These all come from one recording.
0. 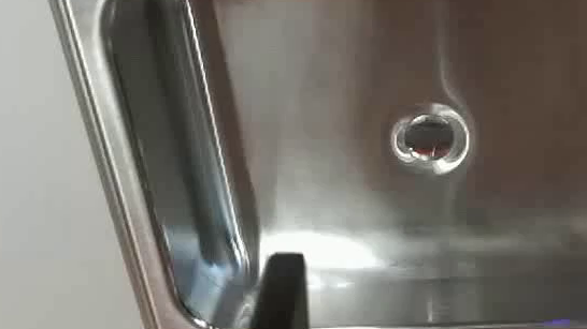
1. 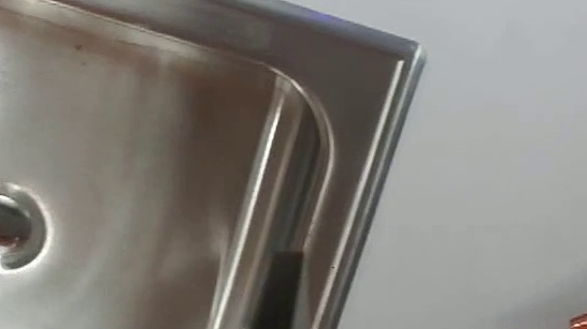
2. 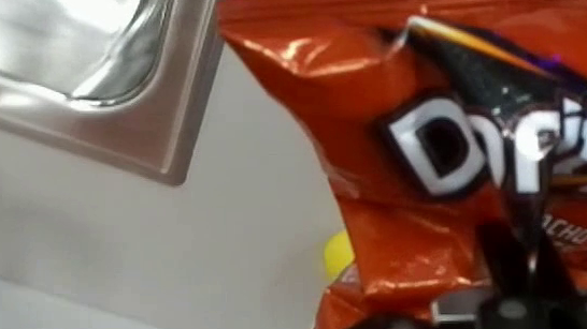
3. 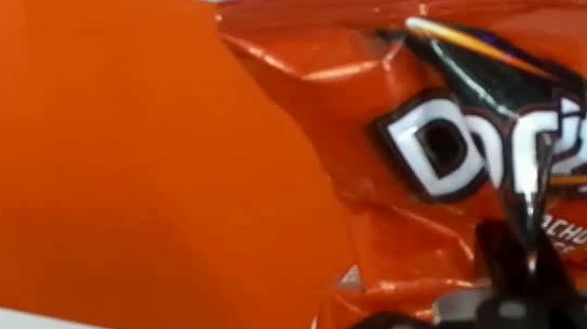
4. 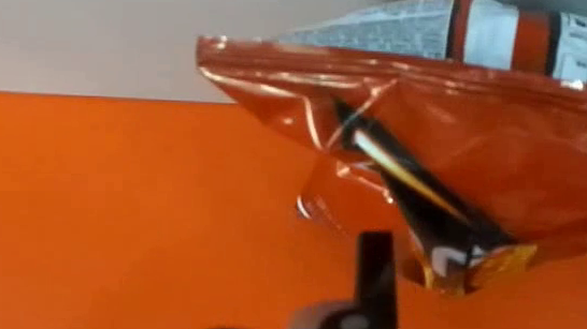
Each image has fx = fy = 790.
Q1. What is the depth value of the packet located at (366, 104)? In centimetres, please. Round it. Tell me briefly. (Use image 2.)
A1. I'd say 14 cm.

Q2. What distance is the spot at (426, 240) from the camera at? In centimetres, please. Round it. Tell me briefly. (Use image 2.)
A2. Maybe 16 cm.

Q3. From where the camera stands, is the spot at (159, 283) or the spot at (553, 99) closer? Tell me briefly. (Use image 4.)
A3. It's the spot at (553, 99).

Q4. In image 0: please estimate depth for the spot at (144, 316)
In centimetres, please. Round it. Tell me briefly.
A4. The depth is 63 cm.

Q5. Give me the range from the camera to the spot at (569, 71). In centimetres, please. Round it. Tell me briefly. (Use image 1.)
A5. Maybe 41 cm.

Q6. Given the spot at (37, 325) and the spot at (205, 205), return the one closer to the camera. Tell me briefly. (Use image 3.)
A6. The spot at (37, 325), I think.

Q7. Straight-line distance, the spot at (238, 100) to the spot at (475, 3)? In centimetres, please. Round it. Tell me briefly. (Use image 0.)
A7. Just about 19 cm.

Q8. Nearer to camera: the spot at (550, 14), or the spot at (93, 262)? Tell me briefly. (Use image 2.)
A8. The spot at (550, 14) is closest.

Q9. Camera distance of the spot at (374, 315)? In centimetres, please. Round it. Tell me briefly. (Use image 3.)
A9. Its depth is about 12 cm.

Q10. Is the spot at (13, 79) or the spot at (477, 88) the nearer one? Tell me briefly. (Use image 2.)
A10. I'd say the spot at (477, 88).

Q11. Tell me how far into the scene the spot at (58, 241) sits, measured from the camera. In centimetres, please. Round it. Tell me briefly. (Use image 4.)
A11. Somewhere near 28 cm.

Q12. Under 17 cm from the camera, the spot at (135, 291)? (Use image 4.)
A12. no

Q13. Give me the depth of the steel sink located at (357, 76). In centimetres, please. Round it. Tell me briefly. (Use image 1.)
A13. The camera is 41 cm from the steel sink located at (357, 76).

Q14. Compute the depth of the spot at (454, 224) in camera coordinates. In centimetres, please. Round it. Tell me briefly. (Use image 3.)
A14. I'd say 16 cm.

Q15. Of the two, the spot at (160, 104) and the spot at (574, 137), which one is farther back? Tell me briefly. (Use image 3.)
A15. The spot at (160, 104) sits farther back.

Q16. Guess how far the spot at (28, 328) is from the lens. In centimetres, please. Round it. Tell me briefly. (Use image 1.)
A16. Roughly 50 cm from the viewpoint.

